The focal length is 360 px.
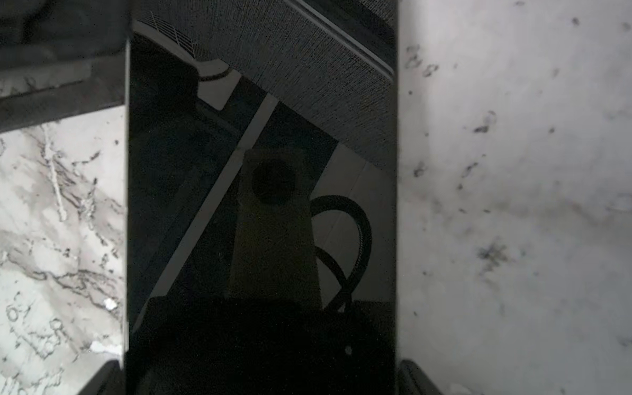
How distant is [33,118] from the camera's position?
102mm

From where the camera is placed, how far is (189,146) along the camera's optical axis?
89 mm

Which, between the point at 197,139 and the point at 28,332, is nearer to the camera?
the point at 197,139

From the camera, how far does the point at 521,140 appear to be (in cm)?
10.1

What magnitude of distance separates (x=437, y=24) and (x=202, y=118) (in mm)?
68

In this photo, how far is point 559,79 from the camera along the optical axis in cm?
9.8

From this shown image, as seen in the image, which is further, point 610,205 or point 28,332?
point 28,332

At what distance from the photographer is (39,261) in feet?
0.407

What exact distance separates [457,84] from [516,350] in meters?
0.068

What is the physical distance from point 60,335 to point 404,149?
0.458 ft

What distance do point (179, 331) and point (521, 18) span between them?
0.116 metres

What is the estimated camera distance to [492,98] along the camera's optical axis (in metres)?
0.100

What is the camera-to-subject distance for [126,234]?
0.088 m

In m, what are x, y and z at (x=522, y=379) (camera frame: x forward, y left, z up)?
(0.106, -0.053, -0.045)

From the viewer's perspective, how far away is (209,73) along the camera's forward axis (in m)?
0.089

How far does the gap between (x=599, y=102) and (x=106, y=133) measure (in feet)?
0.473

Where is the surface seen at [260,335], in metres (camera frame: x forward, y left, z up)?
(0.092, 0.015, -0.033)

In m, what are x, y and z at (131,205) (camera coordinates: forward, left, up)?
(0.088, 0.049, -0.002)

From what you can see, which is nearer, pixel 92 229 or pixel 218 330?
pixel 218 330

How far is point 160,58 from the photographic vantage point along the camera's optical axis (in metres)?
0.087
